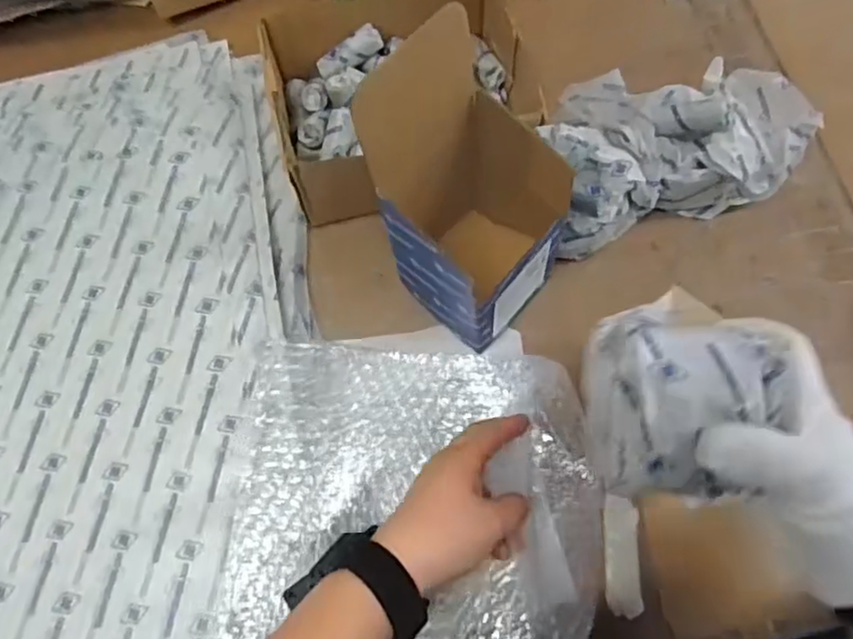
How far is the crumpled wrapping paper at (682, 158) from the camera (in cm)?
52.0
